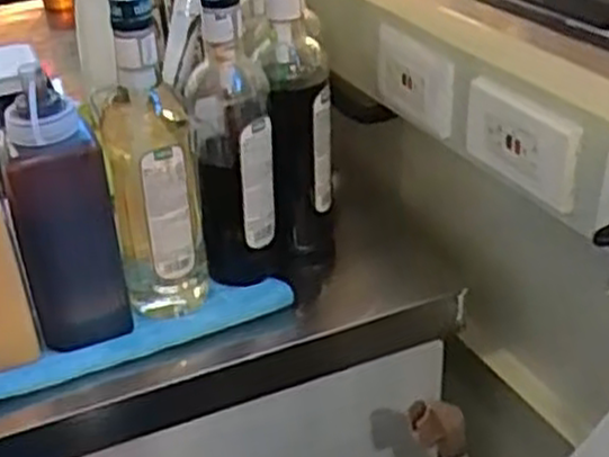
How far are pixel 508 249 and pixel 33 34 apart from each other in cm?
122.0

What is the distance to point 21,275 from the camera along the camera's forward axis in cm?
69.4

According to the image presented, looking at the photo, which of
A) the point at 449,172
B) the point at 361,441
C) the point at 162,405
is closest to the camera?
the point at 162,405

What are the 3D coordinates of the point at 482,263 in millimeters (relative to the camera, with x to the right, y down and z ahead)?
(196, 39, 962)

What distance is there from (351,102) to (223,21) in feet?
0.975

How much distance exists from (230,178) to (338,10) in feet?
0.844

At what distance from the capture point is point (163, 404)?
2.360 ft

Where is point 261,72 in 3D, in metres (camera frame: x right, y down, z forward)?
(-0.039, -0.142, 0.769)

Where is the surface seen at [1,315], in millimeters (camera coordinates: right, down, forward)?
(-252, 73, 695)

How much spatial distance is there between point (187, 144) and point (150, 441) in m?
0.259

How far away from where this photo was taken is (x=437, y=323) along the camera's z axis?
2.605ft

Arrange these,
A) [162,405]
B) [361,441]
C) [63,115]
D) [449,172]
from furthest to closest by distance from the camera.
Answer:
[449,172]
[361,441]
[162,405]
[63,115]

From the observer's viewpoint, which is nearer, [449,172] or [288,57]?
[288,57]

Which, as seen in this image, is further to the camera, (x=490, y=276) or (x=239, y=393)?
(x=490, y=276)

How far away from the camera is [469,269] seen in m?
0.972

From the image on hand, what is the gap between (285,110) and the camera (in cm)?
79.3

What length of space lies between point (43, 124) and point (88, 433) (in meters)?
0.260

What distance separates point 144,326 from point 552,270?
424 millimetres

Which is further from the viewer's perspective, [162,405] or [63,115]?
[162,405]

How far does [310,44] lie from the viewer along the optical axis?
74.9 cm

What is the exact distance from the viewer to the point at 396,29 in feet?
2.627

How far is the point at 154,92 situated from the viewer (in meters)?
0.683

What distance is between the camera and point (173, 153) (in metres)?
0.690
